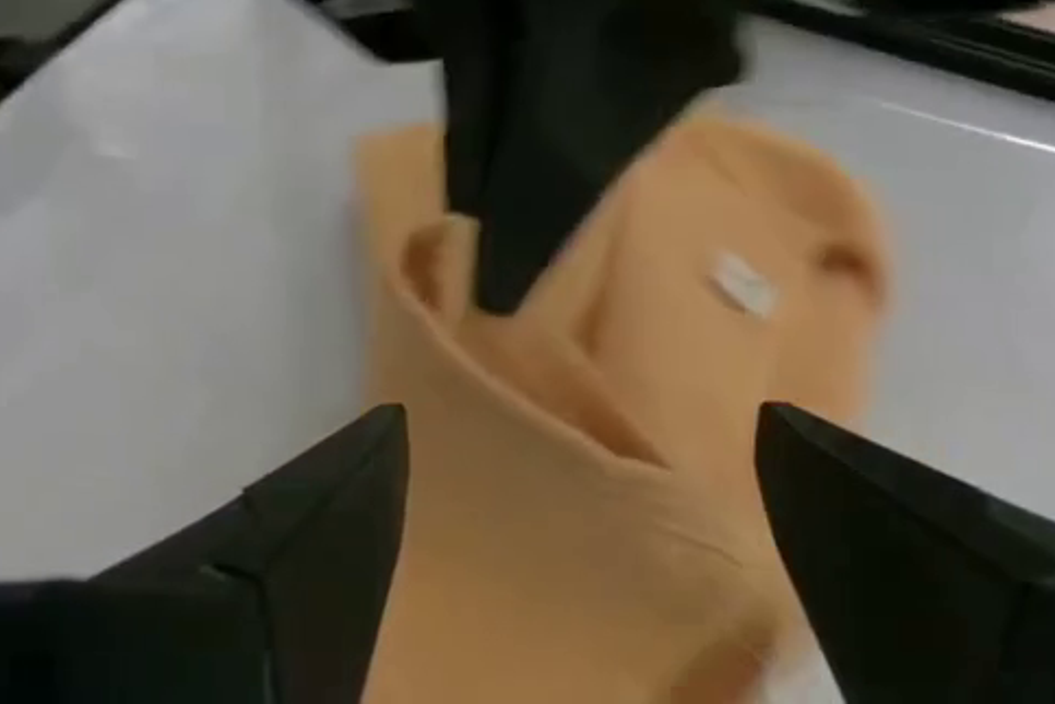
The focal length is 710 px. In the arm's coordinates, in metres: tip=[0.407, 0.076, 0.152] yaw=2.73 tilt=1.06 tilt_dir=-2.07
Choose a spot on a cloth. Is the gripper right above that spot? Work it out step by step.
Cloth: at (593, 584)
Spot straight below the gripper: (479, 667)
Offset right in the picture ≈ 0.034 m
Offset up in the picture ≈ 0.022 m
Picture right, in the arm's axes = (cos(yaw), sin(yaw)) = (cos(2.73), sin(2.73)) = (-0.916, 0.400)
Picture up, in the arm's axes = (-sin(yaw), cos(yaw)) = (-0.400, -0.916)
Move = offset right × picture right + offset up × picture up = 0.034 × (-0.916, 0.400) + 0.022 × (-0.400, -0.916) = (-0.040, -0.007) m
New position = tip + move = (0.407, 0.076) + (-0.040, -0.007) = (0.367, 0.069) m
Length of the move = √((-0.040)² + (-0.007)²) = 0.041 m
Lined up (within 0.02 m)? 0.041 ≥ 0.02, so no
